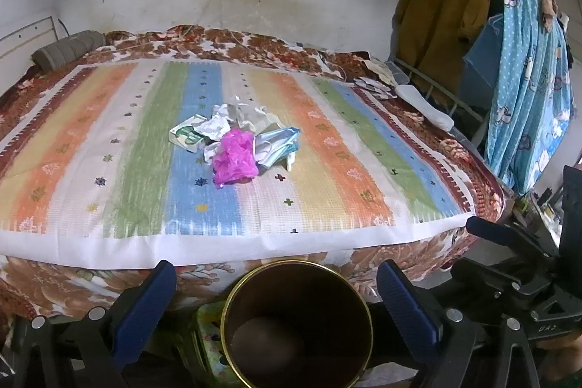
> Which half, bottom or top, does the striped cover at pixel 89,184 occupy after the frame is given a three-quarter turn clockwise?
bottom
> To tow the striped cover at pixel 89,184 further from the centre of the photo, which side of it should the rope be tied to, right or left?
left
